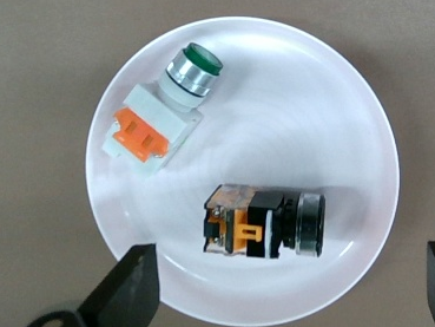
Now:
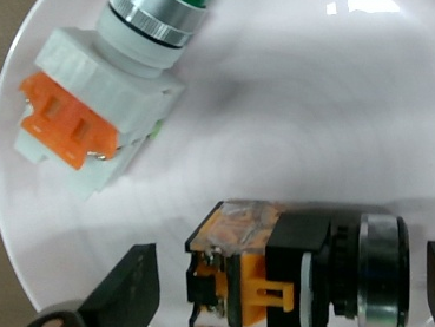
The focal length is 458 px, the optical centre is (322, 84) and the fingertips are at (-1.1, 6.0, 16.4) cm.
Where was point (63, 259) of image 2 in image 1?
[123, 217]
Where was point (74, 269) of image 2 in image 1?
[130, 226]
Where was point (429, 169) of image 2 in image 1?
[340, 170]
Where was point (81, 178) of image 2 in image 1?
[144, 167]
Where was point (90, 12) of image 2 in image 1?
[151, 72]
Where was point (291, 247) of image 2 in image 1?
[261, 207]
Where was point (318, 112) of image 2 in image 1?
[280, 134]
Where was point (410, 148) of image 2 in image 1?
[330, 157]
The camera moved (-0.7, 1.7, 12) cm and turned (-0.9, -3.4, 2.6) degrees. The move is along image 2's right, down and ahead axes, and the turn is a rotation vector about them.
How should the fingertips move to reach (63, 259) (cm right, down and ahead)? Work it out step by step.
In image 1: (123, 217)
Lens distortion: small
With the camera's turn undone = (123, 217) rotated by (0.9, 3.4, -2.6) degrees = (161, 214)
Disparity in x = 161 - 63 = 98 px
Pixels from centre = 161 - 322 = -161 px
Depth = (focal length * move right - pixels from centre * move ahead) / disparity = (458 * (-0.7) - (-161) * 12) / 98 = (-320.6 - (-1932)) / 98 = 1611.4 / 98 = 16.4 cm
Right of the camera = (x - centre x) * depth / focal length = (63 - 322) * 16.4 / 458 = -9.3 cm
Down from the camera = (y - centre y) * depth / focal length = (259 - 84) * 16.4 / 458 = 6.3 cm
From the fingertips = (right, down, depth) - fingertips = (-9.3, 6.3, 16.4) - (-1.1, 6.0, 16.4) = (-8.2, 0.3, 0.0) cm
Between the fingers? no
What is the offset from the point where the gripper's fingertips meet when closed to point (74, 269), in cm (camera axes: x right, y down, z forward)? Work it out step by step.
In image 1: (130, 226)
Lens distortion: small
With the camera's turn undone = (130, 226) rotated by (0.9, 3.4, -2.6) degrees = (168, 223)
Disparity in x = 168 - 74 = 94 px
Pixels from centre = 168 - 322 = -154 px
Depth = (focal length * move right - pixels from centre * move ahead) / disparity = (458 * (-0.7) - (-154) * 12) / 94 = (-320.6 - (-1848)) / 94 = 1527.4 / 94 = 16.2 cm
Right of the camera = (x - centre x) * depth / focal length = (74 - 322) * 16.2 / 458 = -8.8 cm
Down from the camera = (y - centre y) * depth / focal length = (269 - 84) * 16.2 / 458 = 6.5 cm
From the fingertips = (right, down, depth) - fingertips = (-8.8, 6.5, 16.2) - (-1.1, 6.0, 16.4) = (-7.7, 0.5, -0.2) cm
Between the fingers? no
